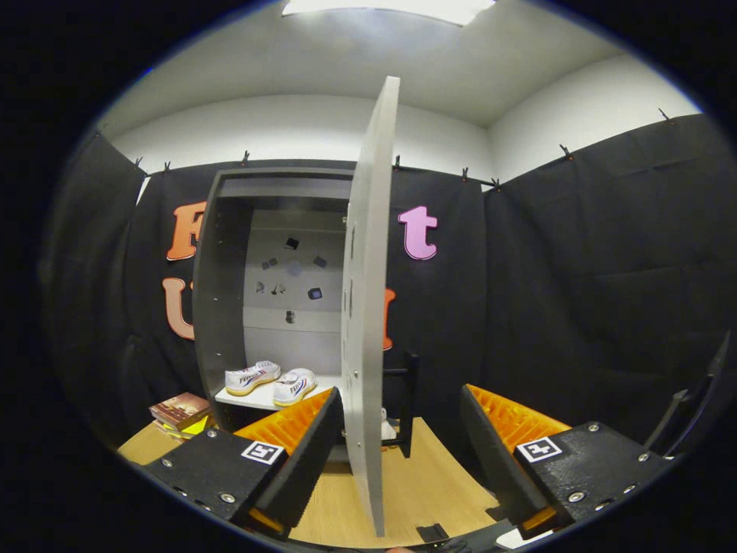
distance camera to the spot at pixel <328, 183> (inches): 22.5
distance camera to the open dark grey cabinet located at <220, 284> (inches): 22.7
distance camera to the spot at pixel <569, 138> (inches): 30.7
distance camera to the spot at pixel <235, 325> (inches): 26.1
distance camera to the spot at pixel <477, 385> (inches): 37.9
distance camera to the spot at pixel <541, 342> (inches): 27.6
